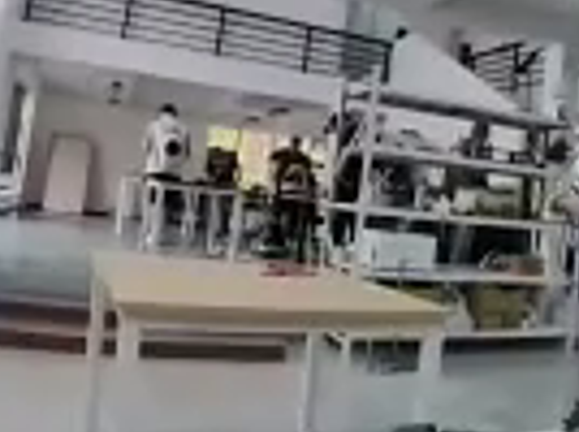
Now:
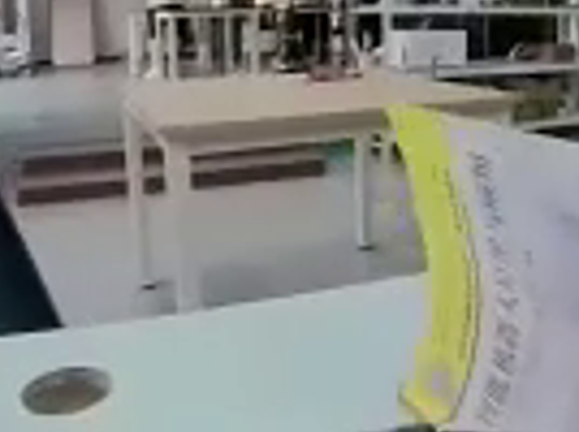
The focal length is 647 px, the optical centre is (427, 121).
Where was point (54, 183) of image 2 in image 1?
[19, 329]
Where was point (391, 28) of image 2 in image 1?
[364, 227]
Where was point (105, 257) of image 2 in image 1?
[55, 408]
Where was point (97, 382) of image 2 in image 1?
out of view
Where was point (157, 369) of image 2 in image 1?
out of view
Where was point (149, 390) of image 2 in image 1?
out of view
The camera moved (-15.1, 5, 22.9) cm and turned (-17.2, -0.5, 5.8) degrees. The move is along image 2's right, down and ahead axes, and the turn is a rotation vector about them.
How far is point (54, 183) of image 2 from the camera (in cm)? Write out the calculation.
Match in image 1: (19, 329)
Lens distortion: too large to triangulate
Estimated depth ~ 339.8 cm
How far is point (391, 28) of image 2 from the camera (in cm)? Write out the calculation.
Match in image 1: (364, 227)
Lens distortion: small
Corrected for the turn = (364, 227) rotated by (17.2, 0.5, -5.8) degrees = (371, 37)
Disparity in x = 371 - 391 = -20 px
Pixels from centre = 371 - 427 = -56 px
Depth = (focal length * move right - pixels from centre * move ahead) / disparity = (647 * (-15.1) - (-56) * 22.9) / (-20) = (-9769.7 - (-1282.4)) / (-20) = -8487.3 / (-20) = 424.4 cm
